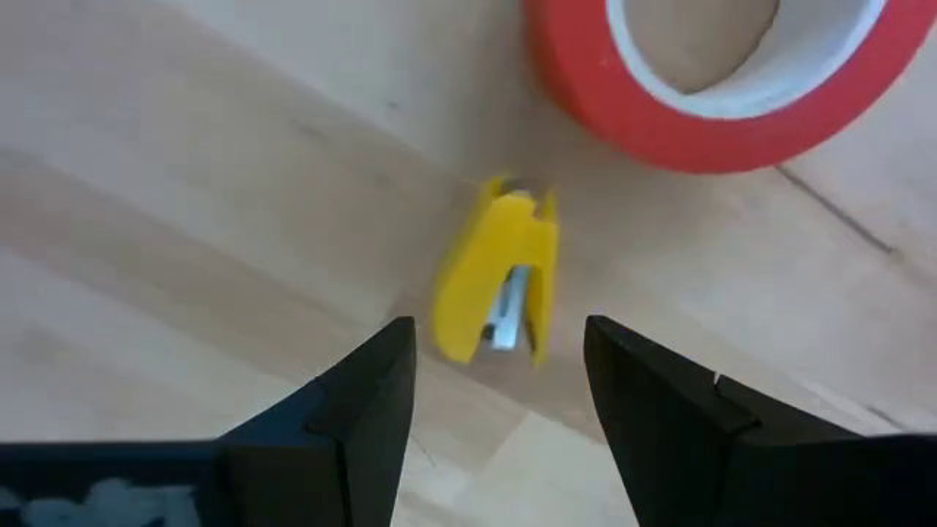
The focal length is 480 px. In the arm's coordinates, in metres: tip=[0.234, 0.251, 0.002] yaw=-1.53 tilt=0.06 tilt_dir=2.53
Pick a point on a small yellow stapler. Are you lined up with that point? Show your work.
Small yellow stapler: at (501, 278)
Going straight down, the gripper lands at: (512, 337)
Offset right in the image ~ -0.003 m
Offset up in the image ~ 0.017 m
Image right, in the arm's axes = (cos(yaw), sin(yaw)) = (cos(-1.53), sin(-1.53)) = (0.041, -0.999)
Image up, in the arm's axes = (-sin(yaw), cos(yaw)) = (0.999, 0.041)
Move = offset right * image right + offset up * image up = -0.003 * (0.041, -0.999) + 0.017 * (0.999, 0.041) = (0.017, 0.004) m
Goal = tip + move = (0.234, 0.251) + (0.017, 0.004) = (0.251, 0.255) m
Length of the move = sqrt(0.017**2 + 0.004**2) = 0.017 m
Lined up (within 0.02 m)? 0.017 < 0.02, so yes
